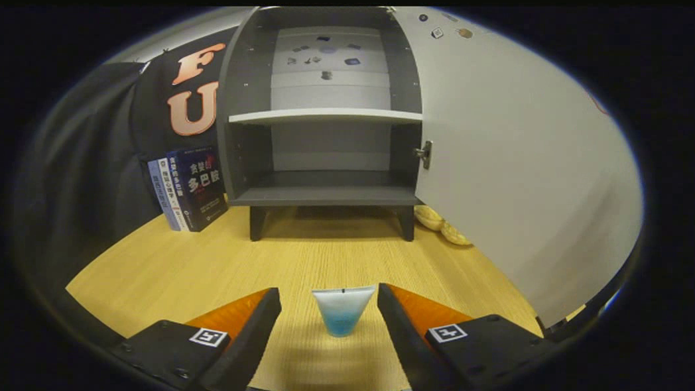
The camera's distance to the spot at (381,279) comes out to 380 mm.
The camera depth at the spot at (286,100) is 698 mm.
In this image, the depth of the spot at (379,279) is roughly 382 mm.
